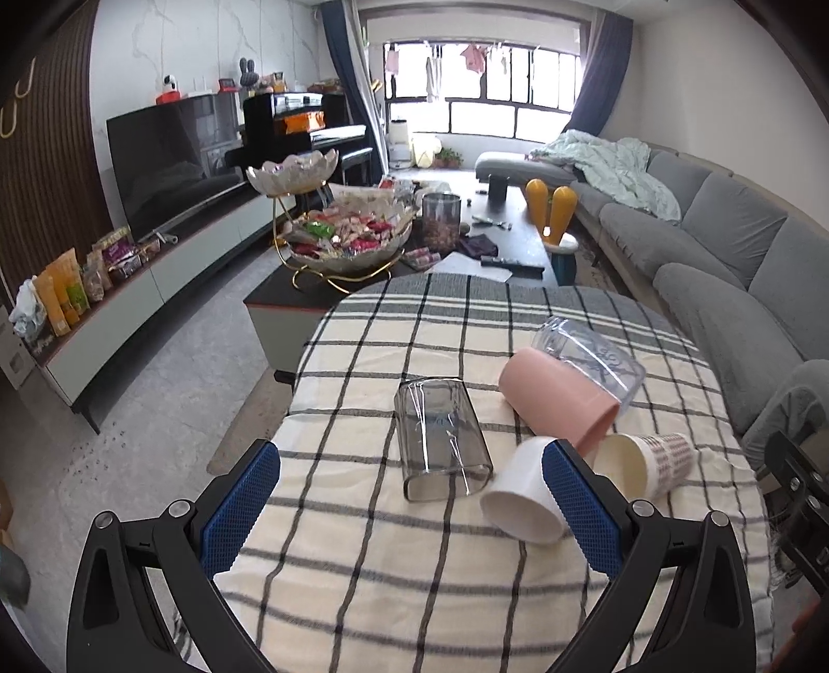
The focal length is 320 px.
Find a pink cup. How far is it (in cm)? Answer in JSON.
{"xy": [560, 396], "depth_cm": 24.2}
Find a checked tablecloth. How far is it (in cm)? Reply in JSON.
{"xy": [372, 580], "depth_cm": 19.1}
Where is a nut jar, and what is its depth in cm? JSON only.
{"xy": [440, 220], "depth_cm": 73.8}
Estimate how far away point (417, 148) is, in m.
3.866
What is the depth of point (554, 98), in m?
2.952
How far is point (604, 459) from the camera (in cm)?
23.0
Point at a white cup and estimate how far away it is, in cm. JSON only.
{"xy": [523, 497], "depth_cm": 17.9}
